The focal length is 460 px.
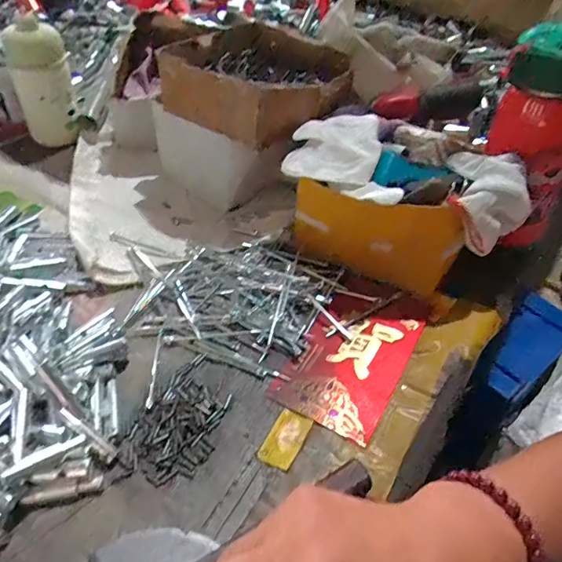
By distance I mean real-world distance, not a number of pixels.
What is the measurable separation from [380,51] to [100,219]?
0.417 m

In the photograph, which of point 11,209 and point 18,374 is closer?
point 18,374

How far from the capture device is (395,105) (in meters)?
0.634

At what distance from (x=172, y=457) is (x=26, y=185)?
0.400 meters

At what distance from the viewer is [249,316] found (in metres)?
0.418

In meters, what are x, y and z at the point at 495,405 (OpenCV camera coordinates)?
(0.312, 0.181, 0.672)

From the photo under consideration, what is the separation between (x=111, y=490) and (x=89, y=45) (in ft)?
2.117

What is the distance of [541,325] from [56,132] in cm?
79.7

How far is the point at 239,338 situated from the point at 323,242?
13.7cm

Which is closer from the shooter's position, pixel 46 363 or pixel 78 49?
pixel 46 363

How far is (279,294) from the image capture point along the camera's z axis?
428mm

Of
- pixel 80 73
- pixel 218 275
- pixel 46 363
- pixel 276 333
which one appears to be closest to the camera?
pixel 46 363

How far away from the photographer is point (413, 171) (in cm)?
43.0

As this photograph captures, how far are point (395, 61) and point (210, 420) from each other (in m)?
0.516

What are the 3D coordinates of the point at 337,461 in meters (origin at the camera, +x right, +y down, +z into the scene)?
(0.039, 0.127, 0.325)

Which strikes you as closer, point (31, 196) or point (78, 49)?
point (31, 196)

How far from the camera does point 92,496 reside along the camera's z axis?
0.305 meters

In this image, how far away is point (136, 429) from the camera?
0.338 metres

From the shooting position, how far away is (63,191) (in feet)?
1.793

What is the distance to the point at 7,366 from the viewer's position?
33.7 cm

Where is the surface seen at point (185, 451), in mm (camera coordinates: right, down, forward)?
(-67, 121, 327)

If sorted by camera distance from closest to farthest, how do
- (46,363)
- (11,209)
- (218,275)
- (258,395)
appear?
1. (46,363)
2. (258,395)
3. (218,275)
4. (11,209)

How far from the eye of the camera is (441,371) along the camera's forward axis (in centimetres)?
38.1
